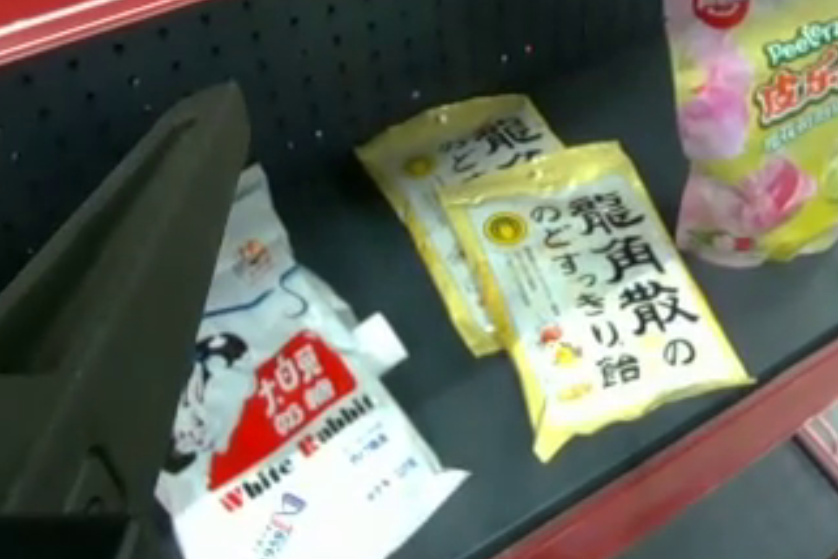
Quick check: the snack bags located at 586,283 wider than 30 cm?

No

